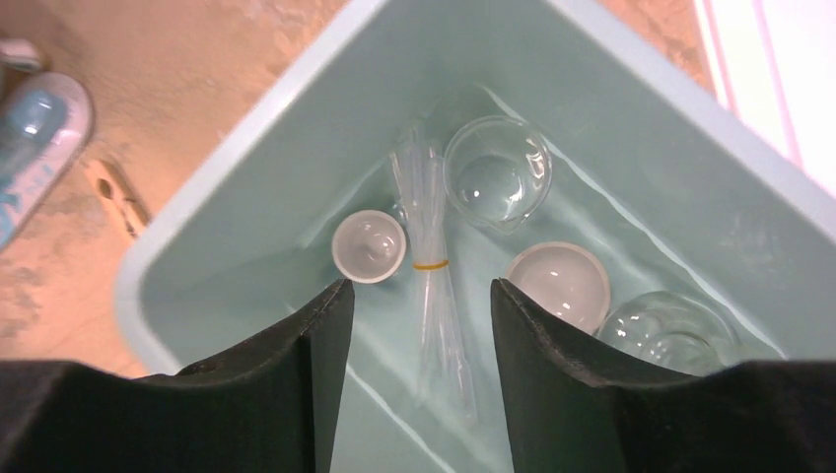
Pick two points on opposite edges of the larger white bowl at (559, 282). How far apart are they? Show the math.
Actual size ≈ 6.2 cm
Edge pixels: (520, 253), (609, 305)
Size in pixels = √((609 - 520)² + (305 - 253)²) = 103 px
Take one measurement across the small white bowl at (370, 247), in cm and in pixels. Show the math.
Actual size ≈ 4.5 cm
Edge pixels: (336, 230), (401, 263)
Size in pixels = √((401 - 336)² + (263 - 230)²) = 73 px
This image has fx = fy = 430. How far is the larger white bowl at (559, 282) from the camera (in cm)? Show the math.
Depth = focal length × actual size / size in pixels = 430 × 6.2 / 103 = 25.9 cm
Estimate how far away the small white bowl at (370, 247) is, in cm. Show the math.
Depth = focal length × actual size / size in pixels = 430 × 4.5 / 73 = 26.5 cm
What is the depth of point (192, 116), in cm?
32.1
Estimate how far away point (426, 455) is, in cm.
29.3
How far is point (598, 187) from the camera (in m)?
0.246
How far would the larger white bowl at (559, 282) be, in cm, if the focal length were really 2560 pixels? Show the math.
Depth = focal length × actual size / size in pixels = 2560 × 6.2 / 103 = 154.1 cm
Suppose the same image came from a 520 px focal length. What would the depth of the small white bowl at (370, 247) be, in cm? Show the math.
Depth = focal length × actual size / size in pixels = 520 × 4.5 / 73 = 32.1 cm
